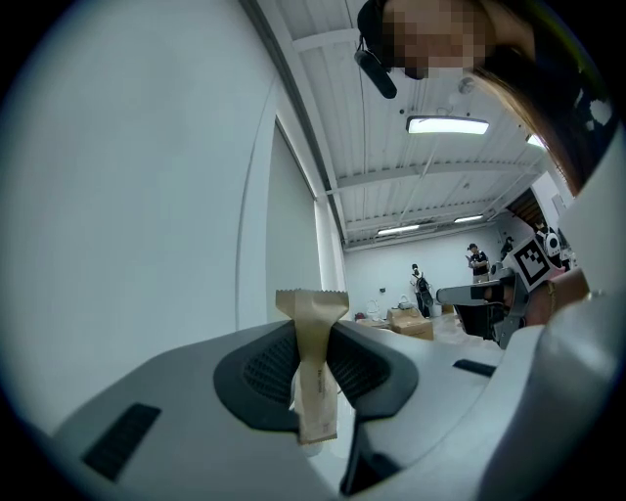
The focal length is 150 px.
**Where in the image do you see the tan packet, and how far from the camera (in m)?**
column 315, row 361, 0.09 m

